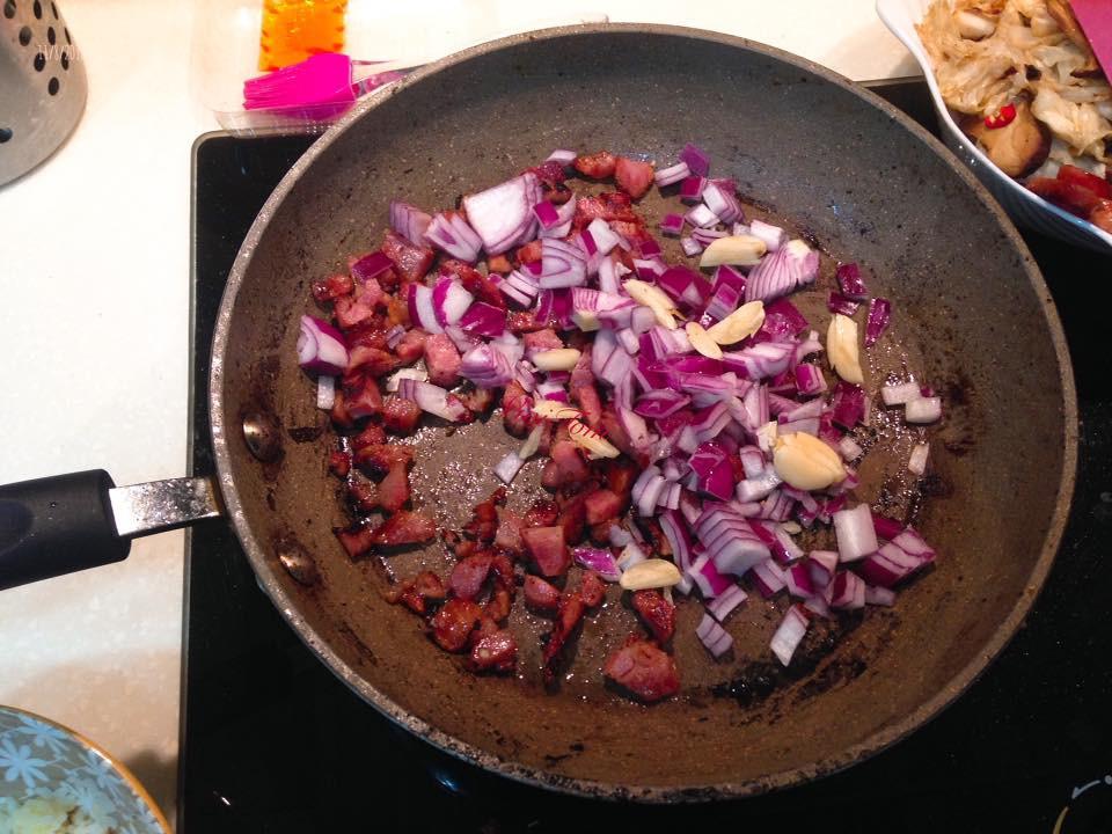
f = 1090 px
Query: How long do you think the sliced garlic clove @ (x=845, y=349) is (mm)? No need to be exact.
Result: 25mm
Query: How long do you think the diced bacon @ (x=562, y=631) is (mm)? No need to be exact.
Result: 29mm
Query: is the pan rim @ (x=612, y=788) over 150mm wide
Write 1 for yes and 0 for no.
Result: 1
Query: Tell me the width of the sliced garlic clove @ (x=845, y=349) in the real world. (in mm) No need to be exact.
Result: 11mm
